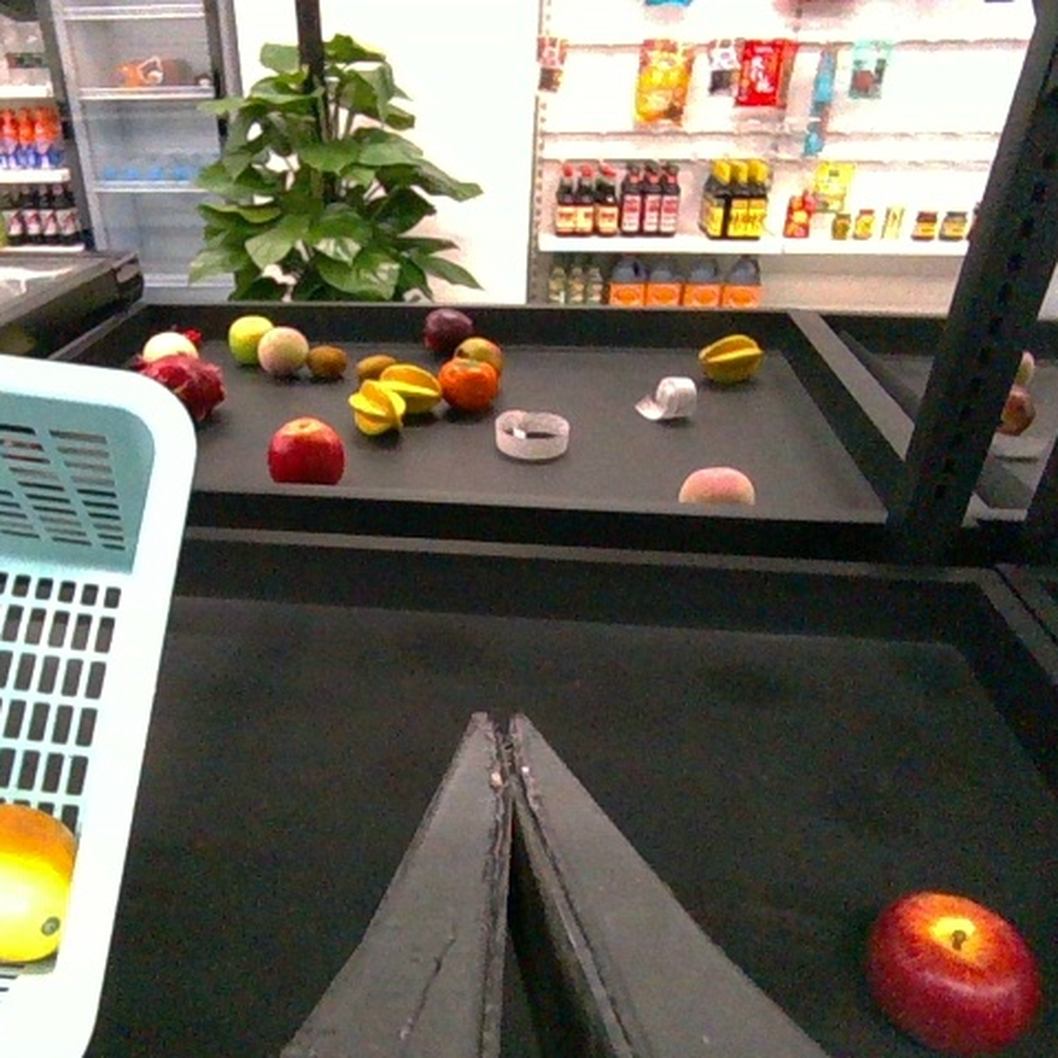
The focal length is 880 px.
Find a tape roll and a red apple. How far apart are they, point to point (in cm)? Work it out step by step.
Tape roll: pixel (525, 435), depth: about 115.7 cm
Red apple: pixel (951, 970), depth: about 45.0 cm
Difference across the image: about 38.2 cm
Depth difference = 115.7 - 45.0 = 70.7 cm
Distance = sqrt(difference across the image^2 + depth difference^2) = sqrt(38.2^2 + 70.7^2) = 80.4 cm
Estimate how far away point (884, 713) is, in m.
0.710
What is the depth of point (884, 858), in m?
0.590
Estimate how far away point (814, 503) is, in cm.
100.6
